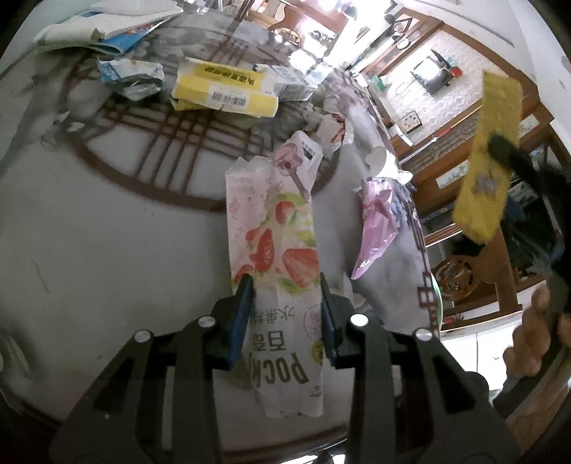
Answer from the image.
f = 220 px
Depth of the surface at [164, 241] from the viewer?
=> The surface at [164, 241] appears at a camera distance of 14 cm.
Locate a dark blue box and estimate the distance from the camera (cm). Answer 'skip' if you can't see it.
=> skip
At which pixel can you see a crumpled blue-and-white wrapper, and how far away, in cm? Answer 'skip' if you can't see it.
=> [131, 76], 13 cm
Find the table. Give the pixel, then the depth in cm. Answer 'skip' if you can't see it.
=> [106, 232], 11 cm
ok so the surface at [392, 80] and the strawberry-printed snack wrapper located at [274, 250], which one is further away from the camera in this shot
Answer 'skip' if you can't see it.
=> For the surface at [392, 80] versus the strawberry-printed snack wrapper located at [274, 250], the deeper object is the surface at [392, 80].
Point to a yellow box, then give the depth in cm. Answer 'skip' if you can't see it.
=> [224, 89], 18 cm
